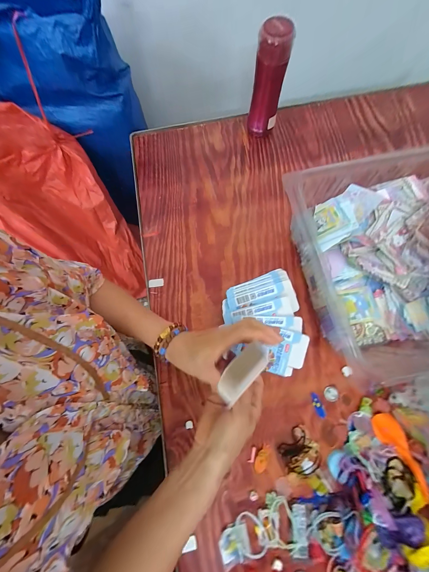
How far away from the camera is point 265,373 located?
37.9cm

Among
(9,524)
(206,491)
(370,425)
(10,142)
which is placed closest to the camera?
(9,524)

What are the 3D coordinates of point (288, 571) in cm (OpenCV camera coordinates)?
(11.2, 42.9, 30.3)

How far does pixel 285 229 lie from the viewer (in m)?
0.462

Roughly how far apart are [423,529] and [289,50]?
81.9cm

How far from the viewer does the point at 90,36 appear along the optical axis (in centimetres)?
41.0

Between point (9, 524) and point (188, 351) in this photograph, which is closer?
point (9, 524)

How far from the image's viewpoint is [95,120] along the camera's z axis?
0.578m

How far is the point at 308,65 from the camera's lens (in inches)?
17.60

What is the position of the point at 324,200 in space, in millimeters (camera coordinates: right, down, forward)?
(217, -170, 399)

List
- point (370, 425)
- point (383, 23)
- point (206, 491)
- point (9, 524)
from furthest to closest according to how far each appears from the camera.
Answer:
point (383, 23)
point (370, 425)
point (206, 491)
point (9, 524)

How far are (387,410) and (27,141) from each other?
1.034 m

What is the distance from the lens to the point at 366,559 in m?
0.282

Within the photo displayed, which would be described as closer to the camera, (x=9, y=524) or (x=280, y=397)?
(x=9, y=524)

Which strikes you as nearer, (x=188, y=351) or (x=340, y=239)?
(x=188, y=351)

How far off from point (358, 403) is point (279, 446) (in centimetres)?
16.0

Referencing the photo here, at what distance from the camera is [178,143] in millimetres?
568

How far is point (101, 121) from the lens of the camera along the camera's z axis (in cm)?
58.3

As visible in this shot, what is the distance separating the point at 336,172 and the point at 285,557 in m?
0.619

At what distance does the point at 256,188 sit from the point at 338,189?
18.2 centimetres

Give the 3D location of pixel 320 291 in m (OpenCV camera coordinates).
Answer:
(0.184, 0.010, 0.350)

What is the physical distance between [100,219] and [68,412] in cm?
65.2

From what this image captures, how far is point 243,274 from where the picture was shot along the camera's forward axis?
44.1cm
